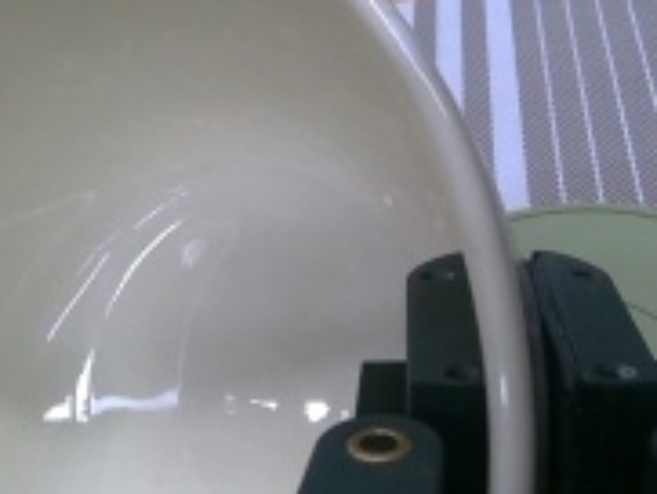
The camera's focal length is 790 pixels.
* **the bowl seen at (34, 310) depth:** 182 millimetres
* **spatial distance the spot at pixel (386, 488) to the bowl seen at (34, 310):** 135 millimetres
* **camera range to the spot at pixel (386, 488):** 65 millimetres
